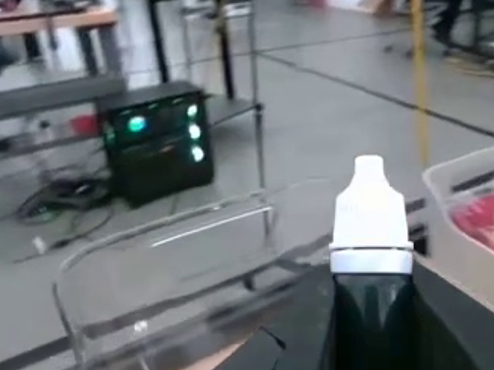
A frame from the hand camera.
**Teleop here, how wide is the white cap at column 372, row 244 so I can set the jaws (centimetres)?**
1.5 cm.

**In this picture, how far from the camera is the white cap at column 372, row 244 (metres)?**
0.099 m.

